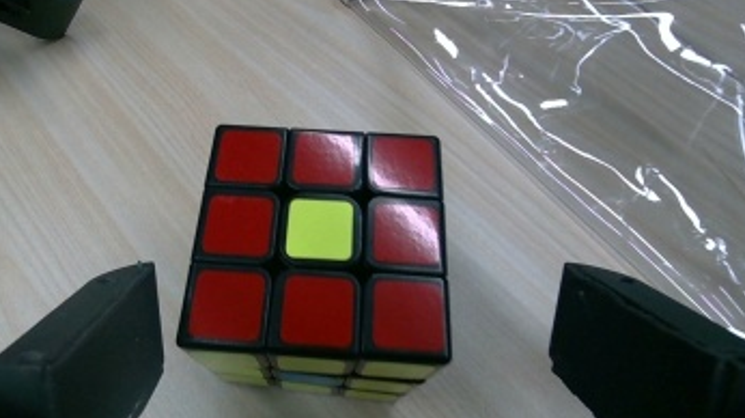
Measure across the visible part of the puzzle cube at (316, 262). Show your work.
Actual span ≈ 5.4 cm
Edges: (192, 256), (444, 270)
Apparent span = √((444 − 192)² + (270 − 256)²) = 252 px
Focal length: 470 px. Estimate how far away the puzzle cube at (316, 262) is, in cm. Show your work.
Depth = focal length × actual span / apparent span = 470 × 5.4 / 252 = 10.1 cm
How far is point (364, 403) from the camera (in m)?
0.143
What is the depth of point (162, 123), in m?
0.186
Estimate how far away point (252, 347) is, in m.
0.093
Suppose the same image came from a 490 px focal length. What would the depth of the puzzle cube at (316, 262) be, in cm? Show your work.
Depth = focal length × actual span / apparent span = 490 × 5.4 / 252 = 10.5 cm
